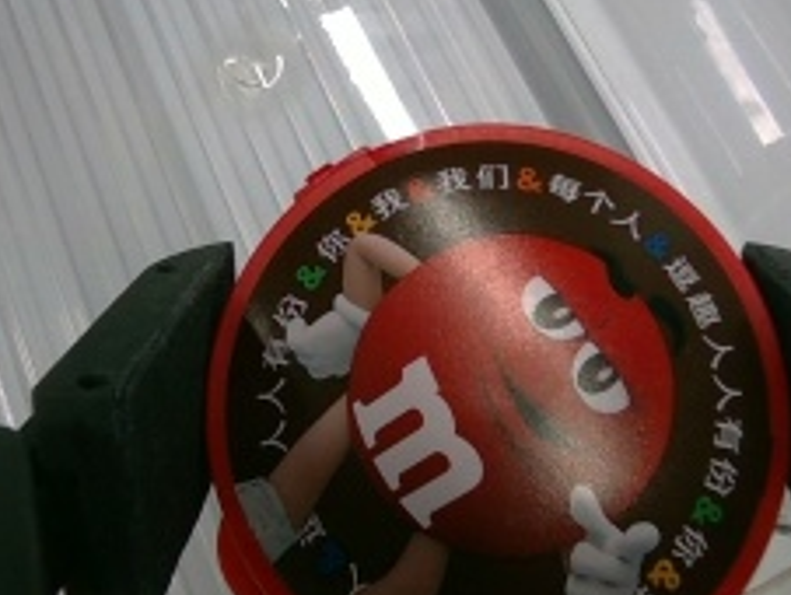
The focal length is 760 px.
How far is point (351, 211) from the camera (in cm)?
7.8
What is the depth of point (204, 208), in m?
0.169
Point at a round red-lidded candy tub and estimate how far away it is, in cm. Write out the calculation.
Pixel: (505, 407)
Edge pixels: (211, 393), (782, 393)
Size in the image = 782 - 211 = 571 px
Physical size ≈ 5.5 cm
Distance = focal length × physical size / size in the image = 760 × 5.5 / 571 = 7.3 cm
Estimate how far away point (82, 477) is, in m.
0.061
